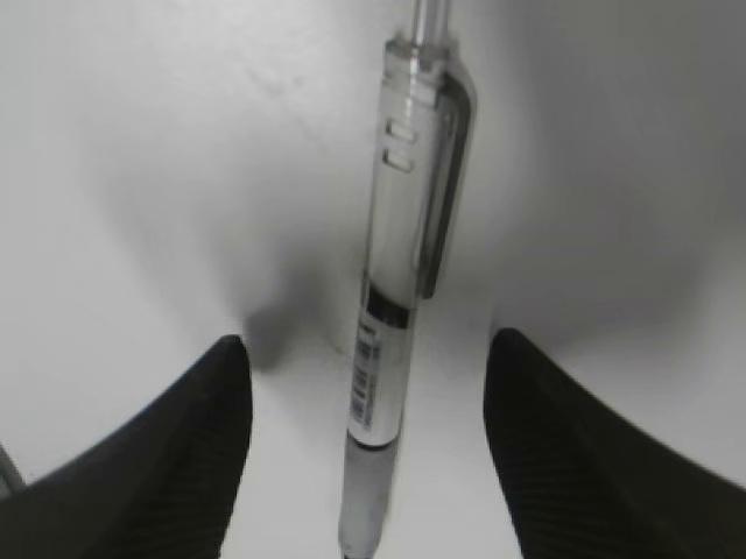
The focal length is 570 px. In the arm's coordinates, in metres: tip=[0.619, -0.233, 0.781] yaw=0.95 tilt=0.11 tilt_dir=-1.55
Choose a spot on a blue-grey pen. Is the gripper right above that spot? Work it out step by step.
Blue-grey pen: pixel (426, 105)
Where the gripper would land: (370, 378)
Offset right in the image ≈ 0.009 m
Offset up in the image ≈ 0.057 m
Image right, in the arm's axes = (cos(yaw), sin(yaw)) = (cos(0.95), sin(0.95)) = (0.582, 0.813)
Image up, in the arm's axes = (-sin(yaw), cos(yaw)) = (-0.813, 0.582)
Move = offset right × image right + offset up × image up = 0.009 × (0.582, 0.813) + 0.057 × (-0.813, 0.582) = (-0.041, 0.040) m
Target = tip + move = (0.619, -0.233) + (-0.041, 0.040) = (0.578, -0.193) m
Distance to move = √((-0.041)² + 0.040²) = 0.057 m
Lined up (within 0.02 m)? 0.057 ≥ 0.02, so no
